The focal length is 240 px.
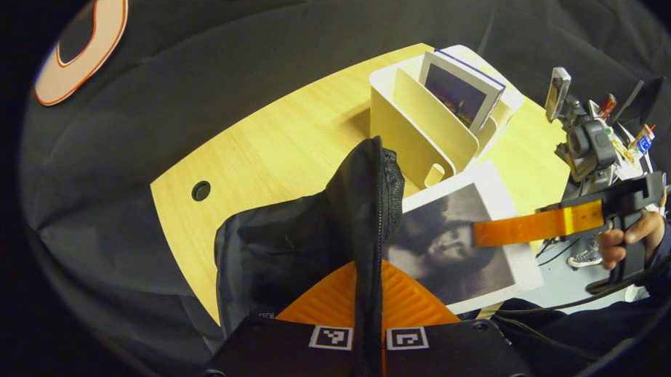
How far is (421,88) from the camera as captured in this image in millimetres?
376

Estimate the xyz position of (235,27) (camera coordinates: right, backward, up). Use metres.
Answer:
(-0.215, -0.322, 0.349)

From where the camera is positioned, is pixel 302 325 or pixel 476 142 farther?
pixel 476 142

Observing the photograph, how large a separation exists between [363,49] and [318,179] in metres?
0.502

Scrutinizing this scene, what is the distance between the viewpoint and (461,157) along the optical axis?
0.395 m

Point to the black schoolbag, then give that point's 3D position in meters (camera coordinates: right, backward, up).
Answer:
(279, 250), at (-0.090, -0.351, -0.111)

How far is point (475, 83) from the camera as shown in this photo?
1.009ft

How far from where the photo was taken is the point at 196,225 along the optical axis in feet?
1.464

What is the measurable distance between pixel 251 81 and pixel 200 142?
22.9 centimetres

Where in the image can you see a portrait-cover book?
(453, 246)

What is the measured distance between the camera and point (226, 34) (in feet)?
1.066

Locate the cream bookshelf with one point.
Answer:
[421, 126]

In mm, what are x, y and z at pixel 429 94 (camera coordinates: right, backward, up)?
(169, -369, 195)

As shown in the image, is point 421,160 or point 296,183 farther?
point 296,183

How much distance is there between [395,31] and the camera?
1.904 feet

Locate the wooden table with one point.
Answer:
[279, 141]

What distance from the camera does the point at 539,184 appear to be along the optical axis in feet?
1.353

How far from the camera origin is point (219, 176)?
19.80 inches

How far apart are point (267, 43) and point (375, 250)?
0.524 m

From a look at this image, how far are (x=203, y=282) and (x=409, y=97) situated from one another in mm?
595

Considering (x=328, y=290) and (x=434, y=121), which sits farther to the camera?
(x=434, y=121)
